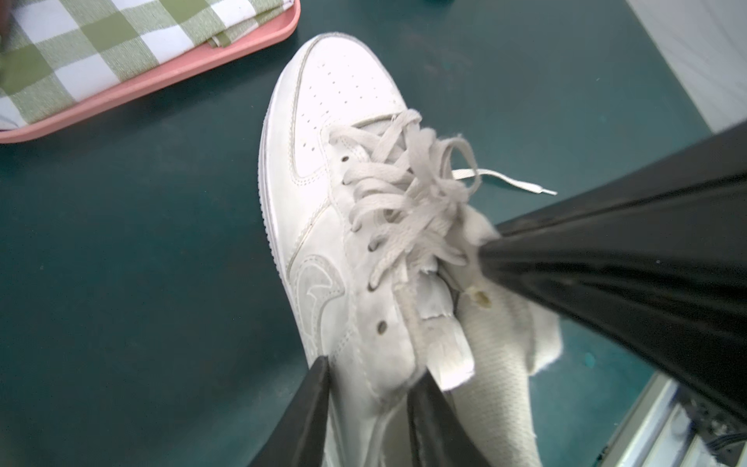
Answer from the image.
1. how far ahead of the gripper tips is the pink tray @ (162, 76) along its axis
4.7 inches.
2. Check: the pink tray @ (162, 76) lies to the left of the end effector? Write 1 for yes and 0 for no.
1
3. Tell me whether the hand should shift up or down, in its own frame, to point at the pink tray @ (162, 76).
Up.
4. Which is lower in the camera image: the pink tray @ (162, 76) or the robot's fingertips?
The robot's fingertips.
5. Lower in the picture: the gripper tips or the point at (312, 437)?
The point at (312, 437).
